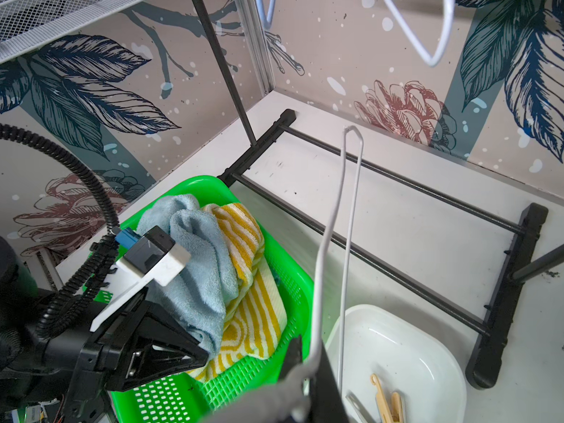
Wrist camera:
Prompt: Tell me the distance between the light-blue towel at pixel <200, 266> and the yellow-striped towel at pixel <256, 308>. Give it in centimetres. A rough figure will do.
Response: ~12 centimetres

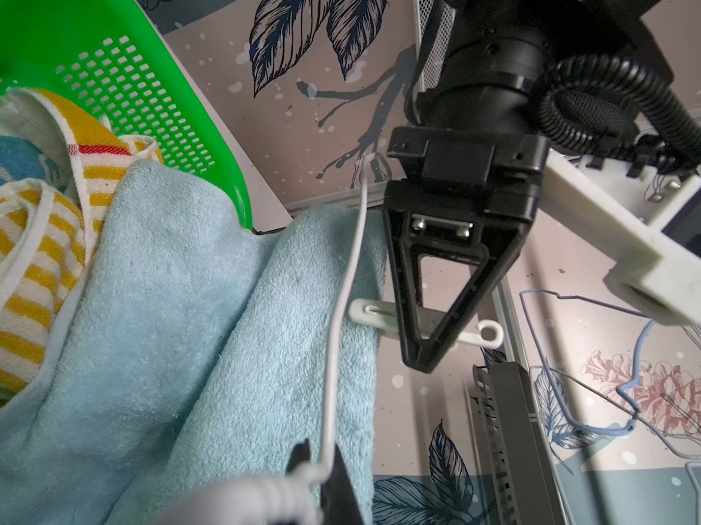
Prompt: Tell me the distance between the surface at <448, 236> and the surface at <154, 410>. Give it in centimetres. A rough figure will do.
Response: ~19 centimetres

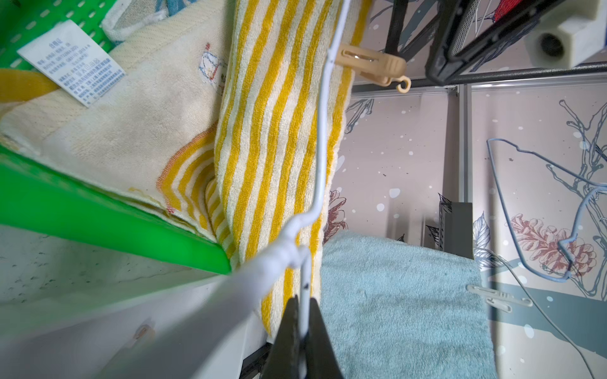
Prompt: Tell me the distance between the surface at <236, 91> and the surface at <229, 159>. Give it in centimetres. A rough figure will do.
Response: ~5 centimetres

